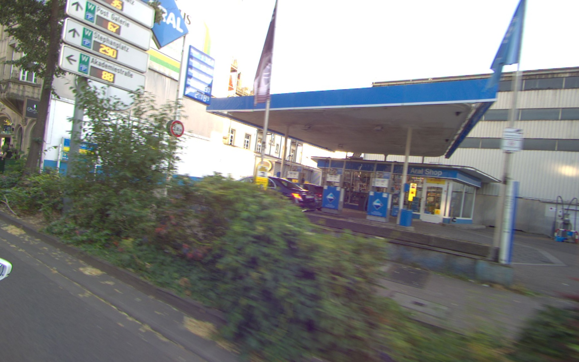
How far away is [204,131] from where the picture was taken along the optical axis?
83.1 feet

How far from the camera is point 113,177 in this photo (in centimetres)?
478

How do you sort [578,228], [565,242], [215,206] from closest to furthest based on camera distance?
[215,206] < [565,242] < [578,228]

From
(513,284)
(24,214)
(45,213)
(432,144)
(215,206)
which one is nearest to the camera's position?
(215,206)

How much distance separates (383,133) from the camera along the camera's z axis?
13.9 m

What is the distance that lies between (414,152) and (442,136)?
4961mm

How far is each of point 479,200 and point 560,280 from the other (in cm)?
1891

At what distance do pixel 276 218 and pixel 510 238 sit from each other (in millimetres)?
4753

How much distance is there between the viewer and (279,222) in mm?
3142

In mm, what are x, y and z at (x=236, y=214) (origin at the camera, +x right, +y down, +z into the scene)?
(-611, 279, 3360)

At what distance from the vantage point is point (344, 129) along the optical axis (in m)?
14.0

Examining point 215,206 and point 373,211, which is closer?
point 215,206

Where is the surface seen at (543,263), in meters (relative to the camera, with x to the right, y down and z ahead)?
(6.77, 1.93, 7.97)

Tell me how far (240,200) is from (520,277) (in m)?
5.87

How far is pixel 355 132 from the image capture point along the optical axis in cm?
1436

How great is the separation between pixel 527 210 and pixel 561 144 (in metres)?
4.80

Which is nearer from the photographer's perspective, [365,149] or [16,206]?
[16,206]

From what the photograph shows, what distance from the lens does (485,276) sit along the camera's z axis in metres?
5.52

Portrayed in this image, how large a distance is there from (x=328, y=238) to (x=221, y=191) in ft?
13.5

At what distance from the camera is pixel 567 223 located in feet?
57.4

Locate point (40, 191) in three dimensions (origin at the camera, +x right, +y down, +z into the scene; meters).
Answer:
(-5.59, 0.04, 6.65)

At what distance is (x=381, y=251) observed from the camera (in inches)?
258
